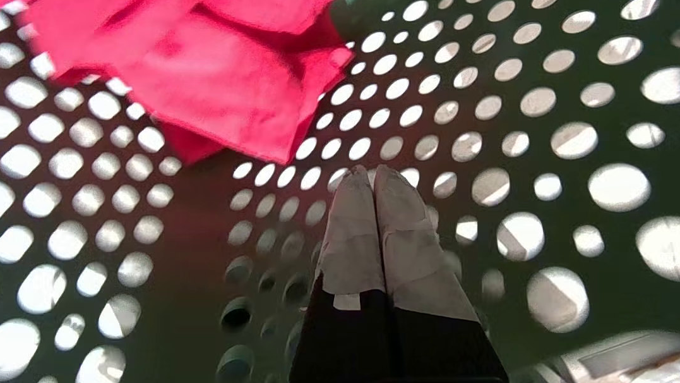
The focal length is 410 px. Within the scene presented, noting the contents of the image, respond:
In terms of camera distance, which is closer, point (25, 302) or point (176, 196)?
point (25, 302)

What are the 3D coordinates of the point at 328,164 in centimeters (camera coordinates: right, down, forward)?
(-0.8, -1.8, 26.7)

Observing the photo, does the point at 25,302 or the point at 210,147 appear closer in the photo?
the point at 25,302

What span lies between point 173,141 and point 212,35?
9.6cm

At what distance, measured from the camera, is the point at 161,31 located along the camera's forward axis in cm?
24.2

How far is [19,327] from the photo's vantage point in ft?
0.65

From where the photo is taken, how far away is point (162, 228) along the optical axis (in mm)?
283

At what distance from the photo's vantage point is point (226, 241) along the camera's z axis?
0.28 meters

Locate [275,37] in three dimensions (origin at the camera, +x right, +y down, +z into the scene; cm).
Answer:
(-4.3, -10.3, 27.7)

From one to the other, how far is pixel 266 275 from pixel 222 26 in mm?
156

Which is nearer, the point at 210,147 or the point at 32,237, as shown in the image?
the point at 32,237

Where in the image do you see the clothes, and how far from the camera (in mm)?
(198, 64), 267 mm

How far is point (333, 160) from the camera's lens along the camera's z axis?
26.6 cm

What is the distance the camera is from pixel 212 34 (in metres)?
0.26

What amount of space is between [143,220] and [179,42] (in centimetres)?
11.9

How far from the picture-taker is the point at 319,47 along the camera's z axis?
302 mm

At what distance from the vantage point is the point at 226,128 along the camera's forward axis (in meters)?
0.28
